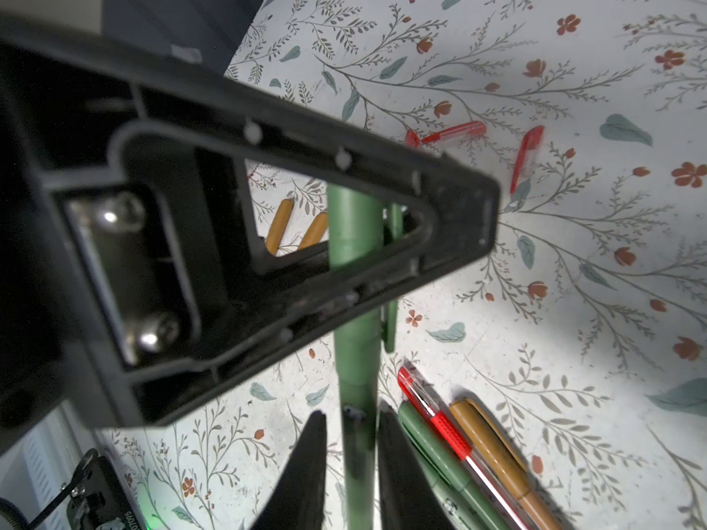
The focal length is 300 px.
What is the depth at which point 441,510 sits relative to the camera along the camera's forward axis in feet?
0.20

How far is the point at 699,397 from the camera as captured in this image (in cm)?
16.2

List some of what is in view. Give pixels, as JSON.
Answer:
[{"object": "olive-green pen", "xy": [353, 357]}]

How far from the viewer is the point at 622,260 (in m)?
0.19

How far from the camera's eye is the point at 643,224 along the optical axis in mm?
188

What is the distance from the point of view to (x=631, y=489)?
16.6 cm

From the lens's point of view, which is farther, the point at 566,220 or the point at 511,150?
the point at 511,150

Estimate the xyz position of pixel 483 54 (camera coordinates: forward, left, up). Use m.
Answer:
(0.259, -0.115, 0.174)

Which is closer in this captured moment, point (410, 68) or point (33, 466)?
point (410, 68)

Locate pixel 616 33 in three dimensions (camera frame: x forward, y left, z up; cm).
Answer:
(21.8, -19.7, 16.1)

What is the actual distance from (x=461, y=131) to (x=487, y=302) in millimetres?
134

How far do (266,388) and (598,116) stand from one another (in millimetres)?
337

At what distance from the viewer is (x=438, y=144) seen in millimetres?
259

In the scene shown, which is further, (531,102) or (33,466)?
(33,466)

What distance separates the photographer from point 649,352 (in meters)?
0.17

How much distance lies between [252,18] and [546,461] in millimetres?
590

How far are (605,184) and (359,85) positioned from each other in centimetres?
23.6

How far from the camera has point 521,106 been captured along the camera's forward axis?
23.6 centimetres
